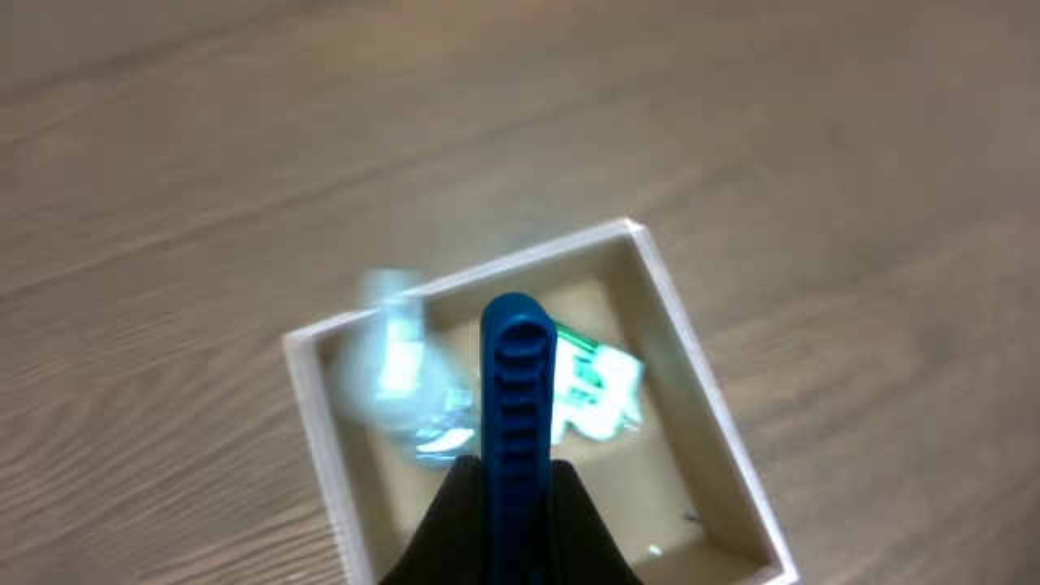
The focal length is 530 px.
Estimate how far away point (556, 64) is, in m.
0.421
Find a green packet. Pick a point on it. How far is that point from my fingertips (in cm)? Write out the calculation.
Where the fingertips would meet: at (516, 481), depth ≈ 9.5 cm
Green packet: at (597, 374), depth ≈ 32.6 cm
Ahead = object depth - fingertip depth = 32.6 - 9.5 = 23.1 cm
Right of the fingertips ≈ 4.7 cm
Down from the fingertips ≈ 1.6 cm
Straight-line distance = sqrt(ahead^2 + right^2 + down^2) = sqrt(23.1^2 + 4.7^2 + 1.6^2) = 23.6 cm
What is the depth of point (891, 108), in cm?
41.8
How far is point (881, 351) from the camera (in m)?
0.366
